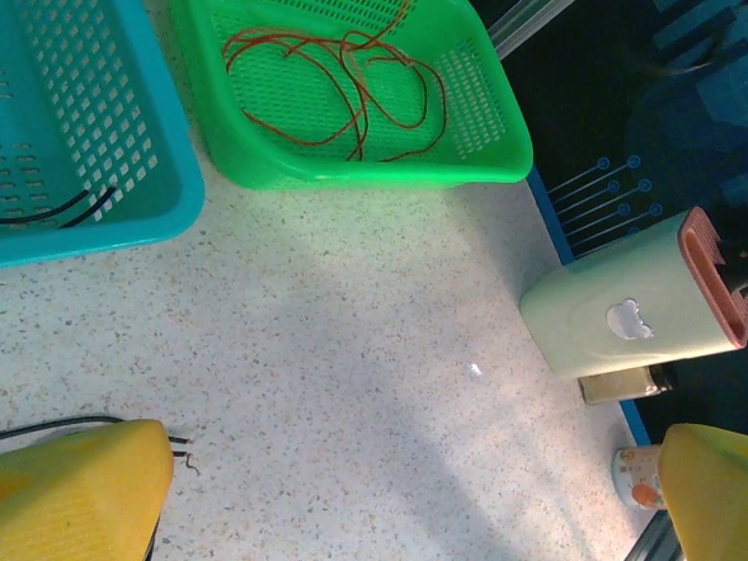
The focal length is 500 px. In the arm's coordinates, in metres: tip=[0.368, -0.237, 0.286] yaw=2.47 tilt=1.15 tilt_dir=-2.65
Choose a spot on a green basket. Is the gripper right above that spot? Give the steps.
Green basket: pixel (382, 174)
Spot straight below the gripper: (95, 510)
Offset right in the image: about 0.111 m
Offset up in the image: about 0.239 m
Image right, in the arm's axes = (cos(yaw), sin(yaw)) = (cos(2.47), sin(2.47)) = (-0.783, 0.622)
Image up, in the arm's axes = (-sin(yaw), cos(yaw)) = (-0.622, -0.783)
Move = offset right * image right + offset up * image up = 0.111 * (-0.783, 0.622) + 0.239 * (-0.622, -0.783) = (-0.236, -0.118) m
Goal = tip + move = (0.368, -0.237) + (-0.236, -0.118) = (0.132, -0.355) m
Distance to move = sqrt((-0.236)^2 + (-0.118)^2) = 0.264 m
Lined up (within 0.02 m)? 0.264 >= 0.02, so no
